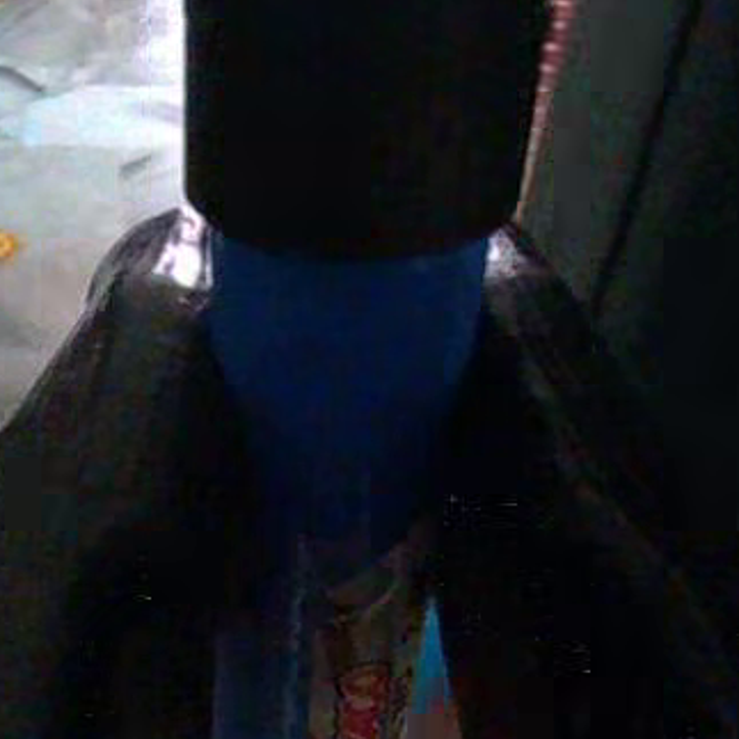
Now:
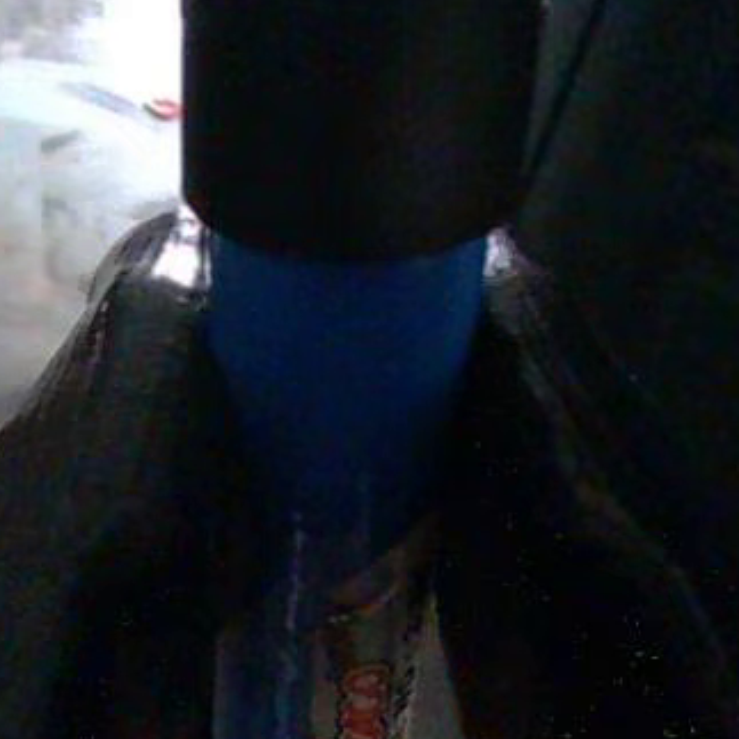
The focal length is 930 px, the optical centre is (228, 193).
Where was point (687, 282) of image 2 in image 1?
out of view
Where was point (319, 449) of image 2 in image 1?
on the gripper
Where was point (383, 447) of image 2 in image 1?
on the gripper
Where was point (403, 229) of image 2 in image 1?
on the gripper
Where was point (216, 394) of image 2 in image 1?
on the gripper
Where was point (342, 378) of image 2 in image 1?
on the gripper
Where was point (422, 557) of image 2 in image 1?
on the gripper
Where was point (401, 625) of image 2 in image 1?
on the gripper
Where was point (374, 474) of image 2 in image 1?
on the gripper
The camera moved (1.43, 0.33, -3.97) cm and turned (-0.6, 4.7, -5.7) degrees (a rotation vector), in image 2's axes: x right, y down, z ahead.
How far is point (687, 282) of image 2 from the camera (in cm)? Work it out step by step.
Match in image 1: out of view, so can't triangulate
Depth ≈ 84.6 cm
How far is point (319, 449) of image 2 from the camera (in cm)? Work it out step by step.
Match in image 1: it moves with the camera, so can't triangulate
Depth ≈ 6.8 cm
